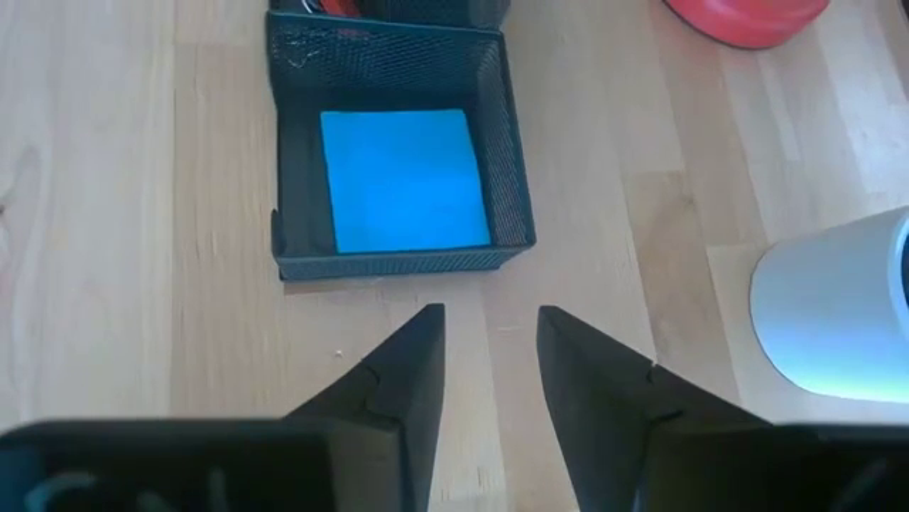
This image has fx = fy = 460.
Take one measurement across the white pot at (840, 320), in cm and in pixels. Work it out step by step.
True size ≈ 9.3 cm
Edges: (828, 229), (828, 396)
Apparent size = 396 − 229 = 167 px
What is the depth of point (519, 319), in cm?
23.9
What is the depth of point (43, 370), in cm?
18.7
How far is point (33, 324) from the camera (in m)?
0.190
